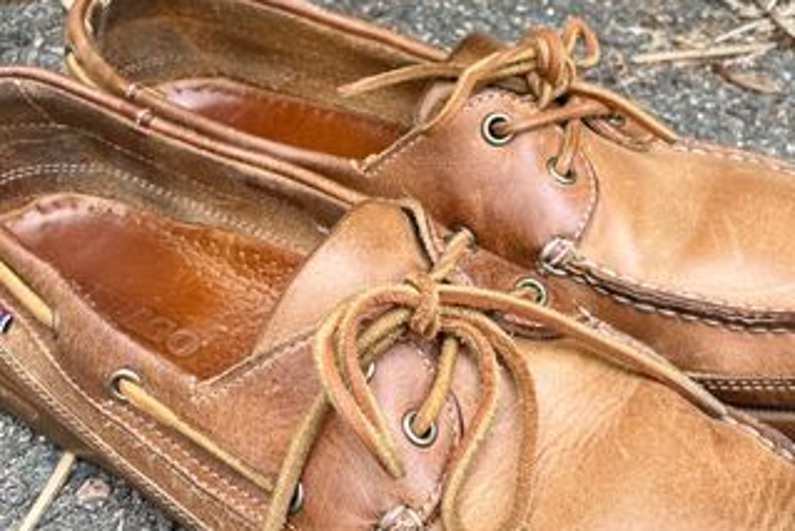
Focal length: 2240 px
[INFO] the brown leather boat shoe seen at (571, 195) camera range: 26 inches
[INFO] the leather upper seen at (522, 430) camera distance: 23 inches
